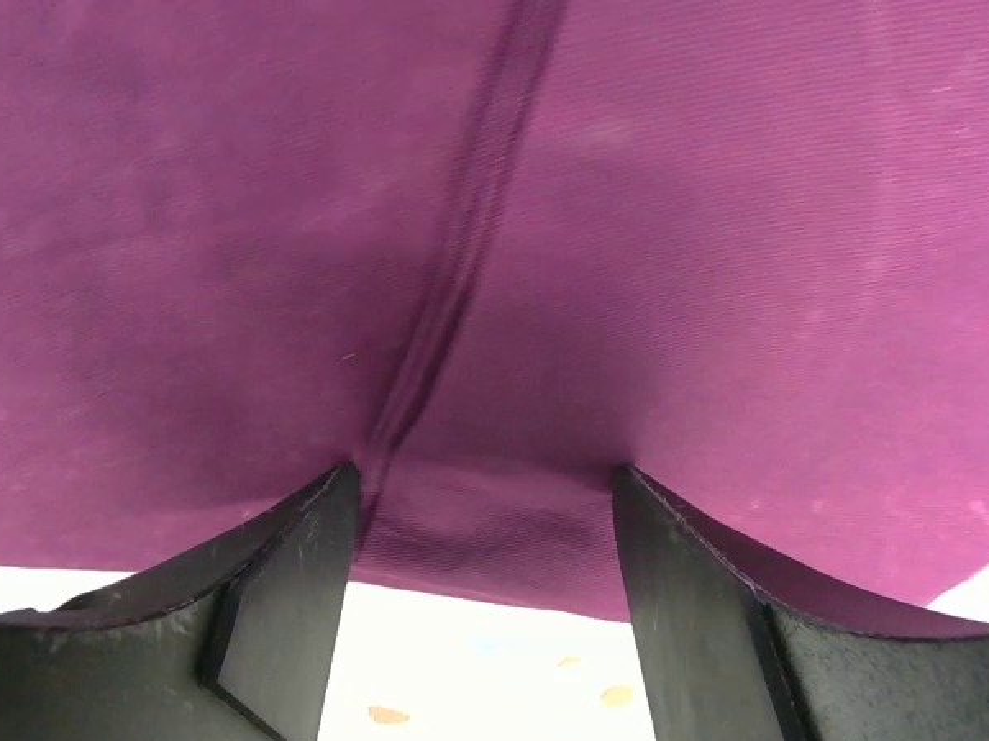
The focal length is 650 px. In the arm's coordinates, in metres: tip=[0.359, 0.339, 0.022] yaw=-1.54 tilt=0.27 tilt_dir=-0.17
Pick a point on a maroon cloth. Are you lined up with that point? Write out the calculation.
Maroon cloth: at (492, 253)
Spot straight below the gripper: (482, 474)
Offset right in the picture ≈ 0.002 m
Offset up in the picture ≈ 0.056 m
Picture right, in the arm's axes = (cos(yaw), sin(yaw)) = (cos(-1.54), sin(-1.54)) = (0.031, -1.000)
Picture up, in the arm's axes = (-sin(yaw), cos(yaw)) = (1.000, 0.031)
Move = offset right * picture right + offset up * picture up = 0.002 * (0.031, -1.000) + 0.056 * (1.000, 0.031) = (0.056, 0.000) m
Goal = tip + move = (0.359, 0.339) + (0.056, 0.000) = (0.415, 0.339) m
Length of the move = sqrt(0.056^2 + 0.000^2) = 0.056 m
Lined up (within 0.02 m)? 0.056 >= 0.02, so no
